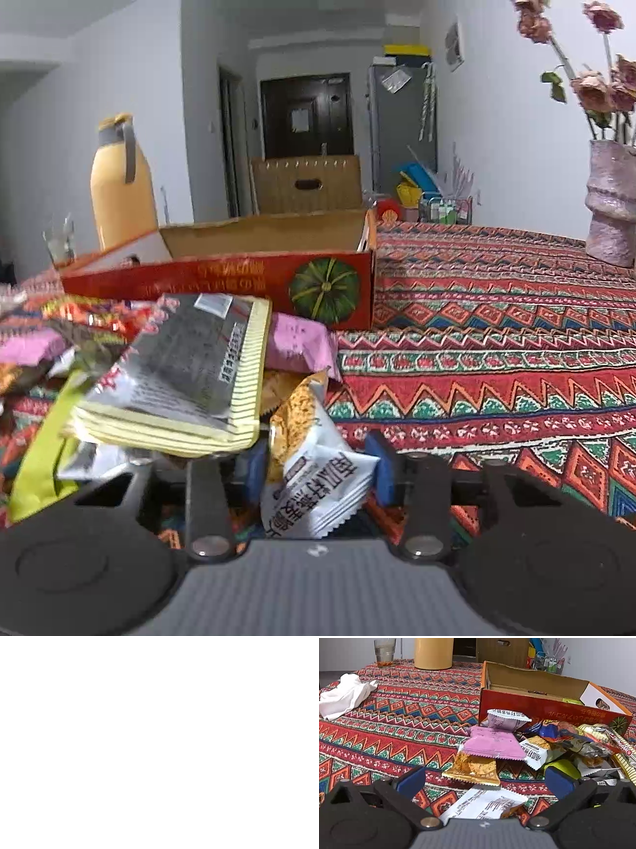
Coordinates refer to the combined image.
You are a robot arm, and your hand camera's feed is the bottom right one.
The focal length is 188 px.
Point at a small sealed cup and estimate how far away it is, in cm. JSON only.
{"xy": [506, 718], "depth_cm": 25.0}
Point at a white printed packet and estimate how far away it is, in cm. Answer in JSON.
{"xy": [486, 802], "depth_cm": 17.0}
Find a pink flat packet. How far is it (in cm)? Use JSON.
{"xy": [493, 742], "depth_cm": 22.4}
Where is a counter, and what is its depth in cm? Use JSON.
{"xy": [393, 729], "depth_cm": 27.6}
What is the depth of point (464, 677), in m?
0.548
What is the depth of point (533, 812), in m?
0.180
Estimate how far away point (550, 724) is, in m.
0.239
